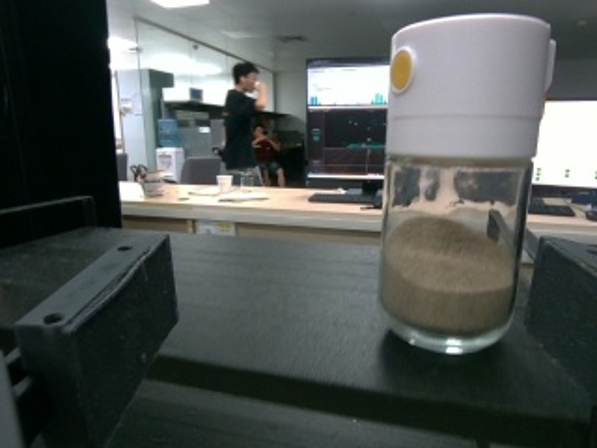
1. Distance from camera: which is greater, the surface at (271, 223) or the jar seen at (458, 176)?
the surface at (271, 223)
